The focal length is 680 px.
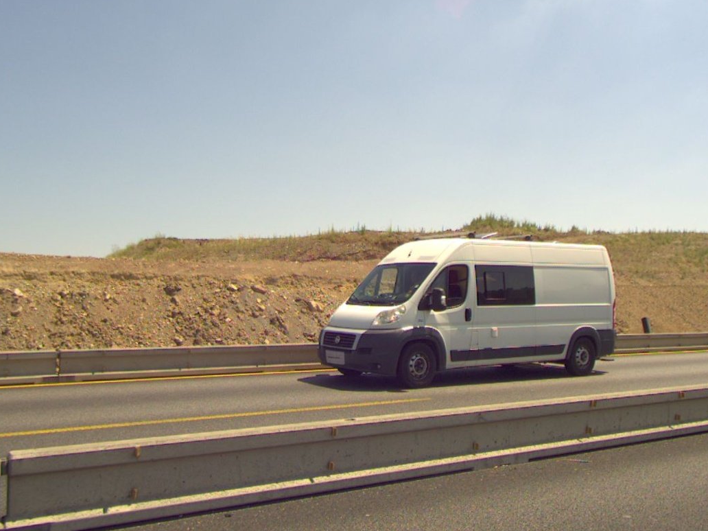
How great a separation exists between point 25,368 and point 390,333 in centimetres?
584

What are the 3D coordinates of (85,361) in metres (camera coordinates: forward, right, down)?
(10.77, -4.42, 1.52)

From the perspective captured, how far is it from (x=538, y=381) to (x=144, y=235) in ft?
212

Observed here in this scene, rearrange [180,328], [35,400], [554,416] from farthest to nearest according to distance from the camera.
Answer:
[180,328] → [35,400] → [554,416]

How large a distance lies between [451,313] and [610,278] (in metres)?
4.30

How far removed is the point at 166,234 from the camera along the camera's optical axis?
7007 cm

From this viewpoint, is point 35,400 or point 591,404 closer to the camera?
point 591,404

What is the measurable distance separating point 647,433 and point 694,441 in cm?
46

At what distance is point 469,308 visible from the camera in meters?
11.6

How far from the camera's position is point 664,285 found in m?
68.4

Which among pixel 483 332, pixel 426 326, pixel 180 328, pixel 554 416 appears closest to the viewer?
pixel 554 416

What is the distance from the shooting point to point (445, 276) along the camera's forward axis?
522 inches

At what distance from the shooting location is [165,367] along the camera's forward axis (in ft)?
37.5

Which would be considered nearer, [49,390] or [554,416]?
[554,416]

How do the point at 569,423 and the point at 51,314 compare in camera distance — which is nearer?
the point at 569,423

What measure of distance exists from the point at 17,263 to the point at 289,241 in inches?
1141

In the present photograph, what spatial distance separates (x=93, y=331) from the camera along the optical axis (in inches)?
601

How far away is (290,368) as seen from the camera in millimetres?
12303

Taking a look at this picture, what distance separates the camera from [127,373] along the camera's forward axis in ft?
36.1

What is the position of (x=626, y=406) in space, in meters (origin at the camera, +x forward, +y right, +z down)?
(7.22, 2.83, 1.41)

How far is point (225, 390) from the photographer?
953 cm

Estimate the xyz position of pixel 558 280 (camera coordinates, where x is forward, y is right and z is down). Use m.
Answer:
(12.94, 3.81, 0.27)

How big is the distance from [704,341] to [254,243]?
149 ft
